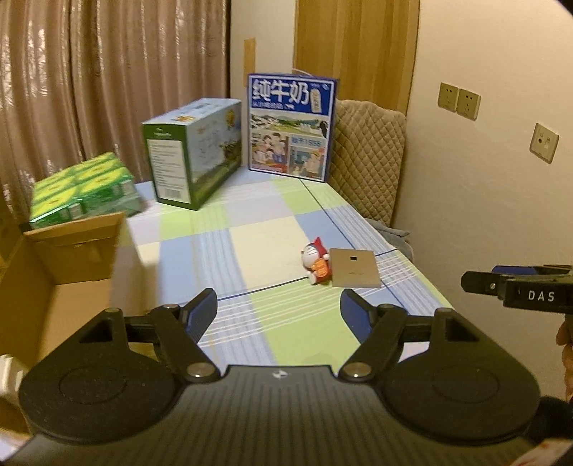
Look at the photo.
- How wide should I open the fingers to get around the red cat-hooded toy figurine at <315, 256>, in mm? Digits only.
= 47
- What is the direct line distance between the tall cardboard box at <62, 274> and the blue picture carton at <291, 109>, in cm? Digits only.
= 63.3
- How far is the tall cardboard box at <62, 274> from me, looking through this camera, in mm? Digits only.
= 368
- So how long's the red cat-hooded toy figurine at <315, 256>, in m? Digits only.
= 0.068
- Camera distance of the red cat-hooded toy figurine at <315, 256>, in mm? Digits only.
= 437
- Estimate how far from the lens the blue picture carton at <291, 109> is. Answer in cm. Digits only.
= 62.8
